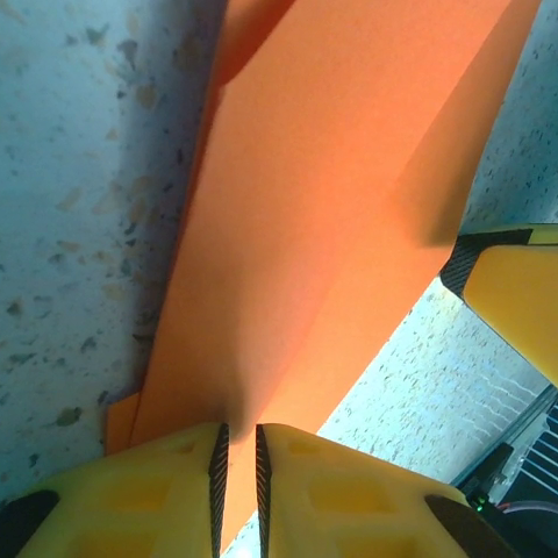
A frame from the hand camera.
> Are the gripper fingertips closer than 4 inches to the orange paper at (327, 209)? Write 1 for yes and 0 for no.
1
